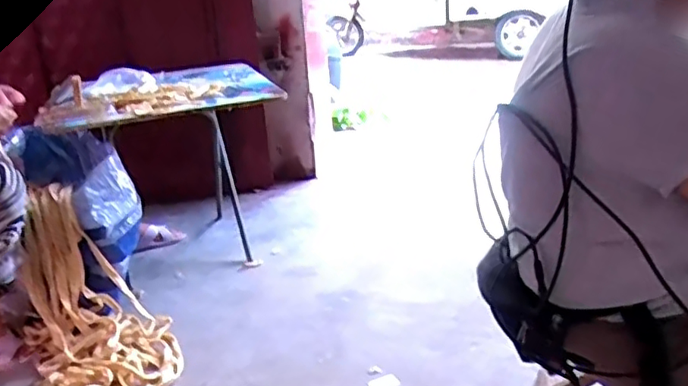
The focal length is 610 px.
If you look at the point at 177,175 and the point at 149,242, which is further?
the point at 177,175

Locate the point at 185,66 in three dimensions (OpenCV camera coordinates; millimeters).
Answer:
(-497, -397, 1905)

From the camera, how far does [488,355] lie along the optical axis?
1276 mm

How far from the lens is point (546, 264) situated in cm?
75.2

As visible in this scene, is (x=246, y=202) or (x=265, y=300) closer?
(x=265, y=300)

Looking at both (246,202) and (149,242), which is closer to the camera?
(149,242)

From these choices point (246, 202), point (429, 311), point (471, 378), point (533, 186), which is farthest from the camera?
point (246, 202)

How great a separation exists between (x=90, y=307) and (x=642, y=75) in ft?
3.954

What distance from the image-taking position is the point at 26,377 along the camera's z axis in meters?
1.291

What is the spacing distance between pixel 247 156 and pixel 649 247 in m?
1.550

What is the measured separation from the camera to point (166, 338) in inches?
53.50

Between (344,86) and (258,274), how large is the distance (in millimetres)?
1412

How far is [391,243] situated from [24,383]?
34.54 inches

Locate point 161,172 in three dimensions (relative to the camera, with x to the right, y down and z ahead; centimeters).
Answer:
(-63.0, -7.1, 210.3)

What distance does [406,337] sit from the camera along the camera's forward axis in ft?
4.442

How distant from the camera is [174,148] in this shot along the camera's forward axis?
203.7 centimetres

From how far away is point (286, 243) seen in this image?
174.5cm

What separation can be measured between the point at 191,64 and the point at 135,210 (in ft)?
2.284

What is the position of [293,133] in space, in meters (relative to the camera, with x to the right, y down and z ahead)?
(-0.176, -0.208, 2.106)

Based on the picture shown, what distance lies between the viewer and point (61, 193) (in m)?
1.314

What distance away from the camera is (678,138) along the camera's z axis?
670 mm

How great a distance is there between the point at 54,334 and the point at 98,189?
1.071 ft

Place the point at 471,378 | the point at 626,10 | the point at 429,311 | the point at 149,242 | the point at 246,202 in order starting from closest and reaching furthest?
the point at 626,10 < the point at 471,378 < the point at 429,311 < the point at 149,242 < the point at 246,202
